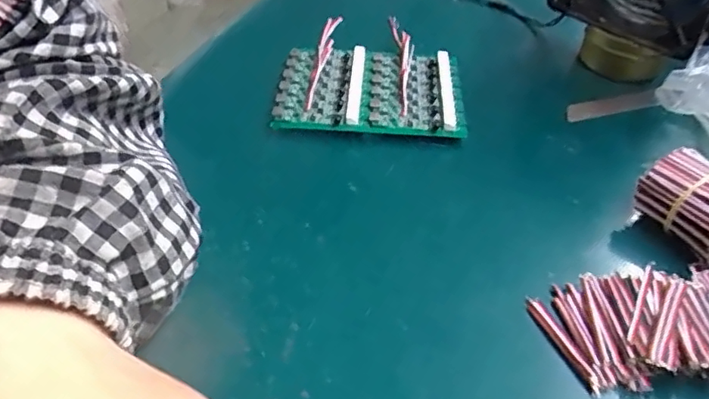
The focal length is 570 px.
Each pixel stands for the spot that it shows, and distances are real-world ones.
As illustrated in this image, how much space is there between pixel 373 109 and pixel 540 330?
18.7 centimetres

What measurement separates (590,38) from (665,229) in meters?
0.191

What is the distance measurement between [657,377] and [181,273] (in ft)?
0.686

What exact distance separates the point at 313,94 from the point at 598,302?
0.226m

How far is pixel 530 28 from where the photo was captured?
0.492 metres

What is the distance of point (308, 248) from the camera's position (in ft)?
0.981

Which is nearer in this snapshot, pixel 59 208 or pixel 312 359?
pixel 59 208

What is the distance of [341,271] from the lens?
0.290 meters

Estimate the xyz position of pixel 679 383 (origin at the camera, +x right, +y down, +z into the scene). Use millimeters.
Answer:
(140, 79, 242)

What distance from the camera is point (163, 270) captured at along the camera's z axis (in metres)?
0.226

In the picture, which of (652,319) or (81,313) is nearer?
(81,313)

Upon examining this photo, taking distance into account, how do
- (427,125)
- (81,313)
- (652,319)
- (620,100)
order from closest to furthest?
(81,313)
(652,319)
(427,125)
(620,100)

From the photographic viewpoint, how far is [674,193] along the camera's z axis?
0.948 feet

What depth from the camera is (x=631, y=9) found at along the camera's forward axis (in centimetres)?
41.6

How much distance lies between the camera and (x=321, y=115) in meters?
0.376

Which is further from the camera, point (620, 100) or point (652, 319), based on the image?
point (620, 100)

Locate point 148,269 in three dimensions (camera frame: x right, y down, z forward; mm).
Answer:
(-79, 27, 222)

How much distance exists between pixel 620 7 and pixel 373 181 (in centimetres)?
24.4

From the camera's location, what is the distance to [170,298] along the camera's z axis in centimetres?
23.6

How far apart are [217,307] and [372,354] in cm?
7.5

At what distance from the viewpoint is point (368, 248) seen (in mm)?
302

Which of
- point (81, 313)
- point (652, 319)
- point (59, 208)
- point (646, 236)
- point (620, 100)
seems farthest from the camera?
point (620, 100)

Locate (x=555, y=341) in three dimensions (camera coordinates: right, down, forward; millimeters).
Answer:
(91, 64, 256)
